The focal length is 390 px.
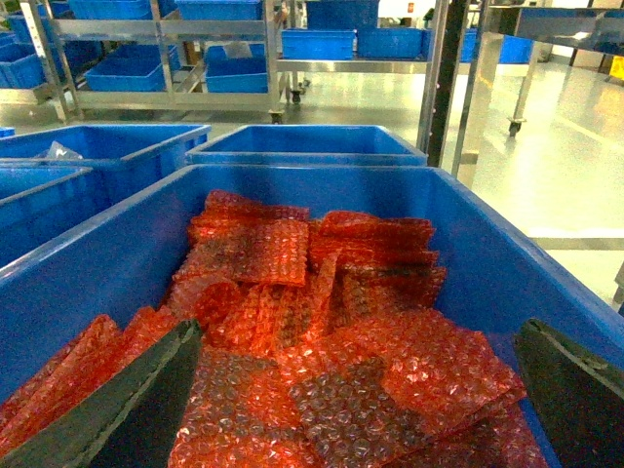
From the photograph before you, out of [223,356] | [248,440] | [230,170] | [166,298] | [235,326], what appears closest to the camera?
[248,440]

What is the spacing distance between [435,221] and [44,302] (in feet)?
1.325

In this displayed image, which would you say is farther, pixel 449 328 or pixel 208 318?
pixel 208 318

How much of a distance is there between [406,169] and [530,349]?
460 mm

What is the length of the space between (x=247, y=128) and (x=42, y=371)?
0.768 metres

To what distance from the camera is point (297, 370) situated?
265 millimetres

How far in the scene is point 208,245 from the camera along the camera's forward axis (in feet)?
1.483

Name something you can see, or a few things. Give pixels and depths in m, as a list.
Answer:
- red bags (322, 323): 0.316 m

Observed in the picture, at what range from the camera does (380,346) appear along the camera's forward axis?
272mm

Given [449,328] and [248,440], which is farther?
[449,328]

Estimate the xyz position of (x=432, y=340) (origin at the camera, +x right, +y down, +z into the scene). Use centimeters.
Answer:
(8.0, 6.9, 27.3)

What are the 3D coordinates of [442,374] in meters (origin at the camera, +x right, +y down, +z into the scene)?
(0.078, 0.083, 0.244)

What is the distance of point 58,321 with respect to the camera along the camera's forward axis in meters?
0.263

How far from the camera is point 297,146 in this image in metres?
0.980

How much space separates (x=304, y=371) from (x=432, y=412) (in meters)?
0.085

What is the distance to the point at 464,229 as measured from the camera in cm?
38.2

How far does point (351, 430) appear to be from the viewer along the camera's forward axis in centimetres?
21.6

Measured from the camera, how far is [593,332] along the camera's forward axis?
0.190m
